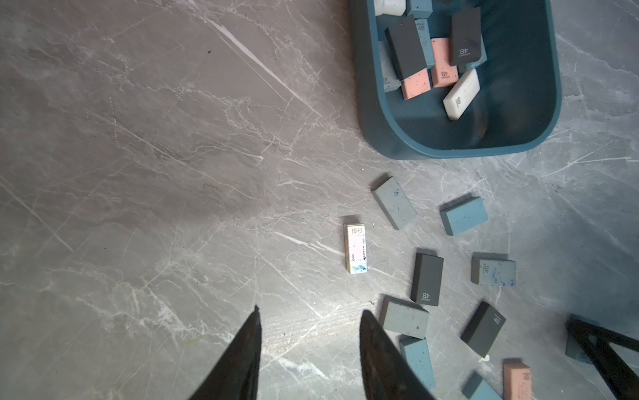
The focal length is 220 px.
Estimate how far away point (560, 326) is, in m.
0.253
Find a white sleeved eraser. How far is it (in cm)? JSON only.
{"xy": [464, 90], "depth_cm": 22.5}
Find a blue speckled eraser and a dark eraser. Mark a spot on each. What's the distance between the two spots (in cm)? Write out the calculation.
Blue speckled eraser: at (464, 215), depth ≈ 22.9 cm
Dark eraser: at (429, 264), depth ≈ 22.1 cm
Difference in the image plane ≈ 6.0 cm
Depth difference = 22.9 - 22.1 = 0.8 cm
Distance = √(difference in the image plane² + depth difference²) = √(6.0² + 0.8²) = 6.1 cm
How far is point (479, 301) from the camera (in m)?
0.238
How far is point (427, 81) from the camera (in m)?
0.219
